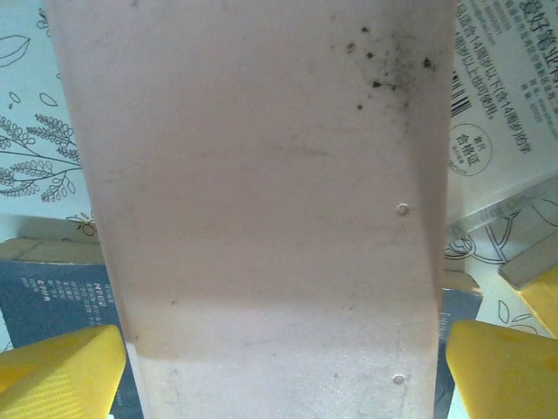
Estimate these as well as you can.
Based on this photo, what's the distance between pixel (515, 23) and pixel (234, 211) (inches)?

3.8 in

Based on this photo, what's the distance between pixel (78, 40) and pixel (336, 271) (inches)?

3.0 in

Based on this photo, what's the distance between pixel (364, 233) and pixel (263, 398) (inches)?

2.2 in

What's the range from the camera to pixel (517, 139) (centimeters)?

10.4 cm

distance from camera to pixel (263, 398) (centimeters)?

9.6 cm

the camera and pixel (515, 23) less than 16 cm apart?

Yes

